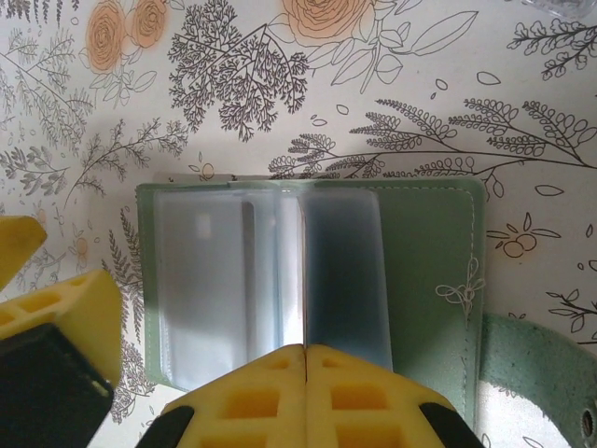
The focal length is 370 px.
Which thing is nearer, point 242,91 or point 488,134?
point 488,134

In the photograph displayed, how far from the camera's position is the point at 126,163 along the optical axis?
0.672ft

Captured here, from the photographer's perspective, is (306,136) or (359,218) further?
(306,136)

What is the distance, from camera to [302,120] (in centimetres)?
14.2

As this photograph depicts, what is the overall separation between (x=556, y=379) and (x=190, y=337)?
14.2cm

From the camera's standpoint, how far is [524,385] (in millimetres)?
105

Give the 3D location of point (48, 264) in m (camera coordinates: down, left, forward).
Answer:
(0.030, 0.184, 0.263)

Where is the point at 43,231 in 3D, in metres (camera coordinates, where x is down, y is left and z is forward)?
(0.004, 0.139, 0.194)

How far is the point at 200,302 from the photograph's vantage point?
16.5 cm

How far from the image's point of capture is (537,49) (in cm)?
10.0

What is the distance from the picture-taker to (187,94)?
17.5 centimetres

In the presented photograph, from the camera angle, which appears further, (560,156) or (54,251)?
(54,251)

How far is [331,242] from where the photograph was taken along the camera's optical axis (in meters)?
0.118

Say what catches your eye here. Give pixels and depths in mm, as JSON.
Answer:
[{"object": "open card holder", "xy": [429, 271], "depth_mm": 115}]

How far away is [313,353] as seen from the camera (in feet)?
0.274

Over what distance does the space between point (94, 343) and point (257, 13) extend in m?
0.138

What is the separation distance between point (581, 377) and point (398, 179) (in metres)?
0.074

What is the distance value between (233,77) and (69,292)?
10.6 centimetres
